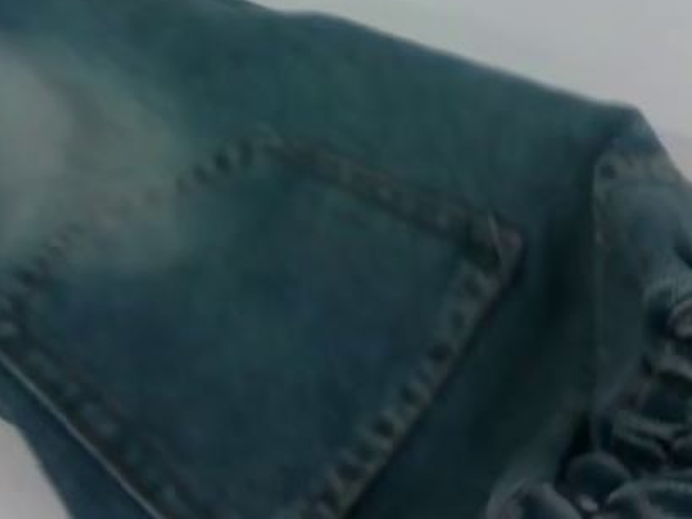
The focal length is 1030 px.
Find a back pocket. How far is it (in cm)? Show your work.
Location: (243, 330)
Opposite edges: (120, 481), (353, 164)
Size in the image = sqrt((353 - 120)**2 + (481 - 164)**2) = 393 px
True size ~ 12.2 cm
Depth = focal length * true size / size in the image = 1030 * 12.2 / 393 = 32.0 cm
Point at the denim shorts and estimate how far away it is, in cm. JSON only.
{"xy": [267, 264], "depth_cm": 33.4}
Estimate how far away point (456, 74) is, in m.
0.345
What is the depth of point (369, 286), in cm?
31.9
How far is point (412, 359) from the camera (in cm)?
30.2
